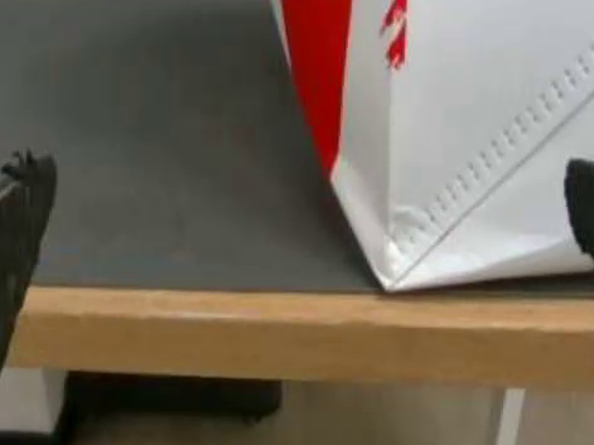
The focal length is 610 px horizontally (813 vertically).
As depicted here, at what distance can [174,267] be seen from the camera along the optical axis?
11.07 inches

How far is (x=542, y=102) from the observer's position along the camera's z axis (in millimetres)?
246

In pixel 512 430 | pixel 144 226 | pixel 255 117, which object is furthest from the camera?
pixel 512 430

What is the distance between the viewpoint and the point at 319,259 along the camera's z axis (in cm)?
29.2

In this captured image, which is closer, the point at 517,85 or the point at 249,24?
the point at 517,85

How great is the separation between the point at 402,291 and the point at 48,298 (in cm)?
15.9

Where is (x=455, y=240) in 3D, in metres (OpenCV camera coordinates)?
(0.068, 0.005, 0.267)

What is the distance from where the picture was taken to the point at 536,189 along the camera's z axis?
0.259m

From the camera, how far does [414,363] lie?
0.920ft

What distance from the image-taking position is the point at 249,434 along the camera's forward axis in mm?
1242

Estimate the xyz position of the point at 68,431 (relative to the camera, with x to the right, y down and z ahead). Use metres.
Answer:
(-0.459, 0.315, 1.223)

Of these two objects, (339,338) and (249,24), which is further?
(249,24)

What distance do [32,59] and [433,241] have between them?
0.338 meters

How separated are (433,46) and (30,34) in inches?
15.41

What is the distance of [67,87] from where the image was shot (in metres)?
0.414

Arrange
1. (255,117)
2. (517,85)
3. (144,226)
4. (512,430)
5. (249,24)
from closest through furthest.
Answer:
(517,85) → (144,226) → (255,117) → (249,24) → (512,430)

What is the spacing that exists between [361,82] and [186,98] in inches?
7.18

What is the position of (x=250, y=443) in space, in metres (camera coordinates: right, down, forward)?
(-0.094, 0.326, 1.227)

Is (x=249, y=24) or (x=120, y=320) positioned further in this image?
(x=249, y=24)

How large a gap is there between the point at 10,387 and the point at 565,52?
3.792ft

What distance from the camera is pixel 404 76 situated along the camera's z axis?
0.242m

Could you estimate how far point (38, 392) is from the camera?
1.153m

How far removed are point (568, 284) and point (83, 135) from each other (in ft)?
0.886
